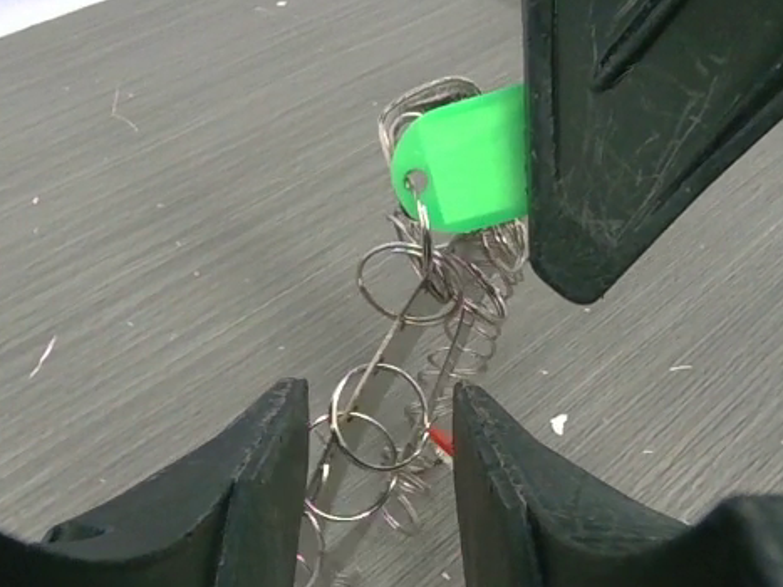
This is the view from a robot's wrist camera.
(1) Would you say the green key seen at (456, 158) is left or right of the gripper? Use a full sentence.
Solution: To line up with the green key seen at (456, 158), the gripper must shift right.
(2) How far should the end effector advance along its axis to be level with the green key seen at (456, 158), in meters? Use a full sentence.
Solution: Looking down the gripper's axis, the fingertips are behind the green key seen at (456, 158) by 0.017 m.
